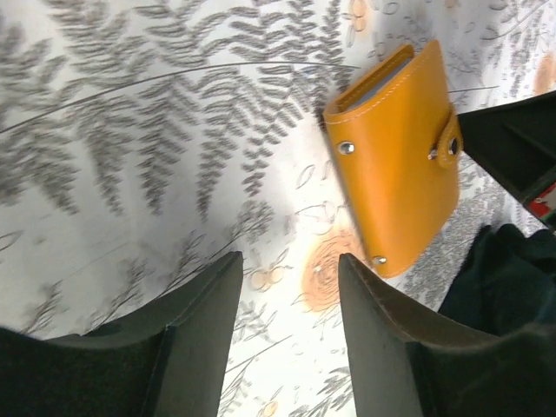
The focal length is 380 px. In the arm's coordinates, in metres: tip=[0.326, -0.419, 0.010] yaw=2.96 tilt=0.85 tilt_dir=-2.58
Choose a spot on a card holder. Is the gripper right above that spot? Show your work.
Card holder: at (395, 139)
Where the gripper would land: (265, 246)
Offset right in the picture: about 0.062 m
Offset up in the picture: about 0.042 m
Picture right, in the arm's axes = (cos(yaw), sin(yaw)) = (cos(2.96), sin(2.96)) = (-0.984, 0.181)
Picture up, in the arm's axes = (-sin(yaw), cos(yaw)) = (-0.181, -0.984)
Move = offset right * picture right + offset up * picture up = 0.062 * (-0.984, 0.181) + 0.042 * (-0.181, -0.984) = (-0.069, -0.030) m
Goal = tip + move = (0.326, -0.419) + (-0.069, -0.030) = (0.257, -0.449) m
Length of the move = sqrt((-0.069)^2 + (-0.030)^2) = 0.075 m
Lined up (within 0.02 m)? 0.075 >= 0.02, so no
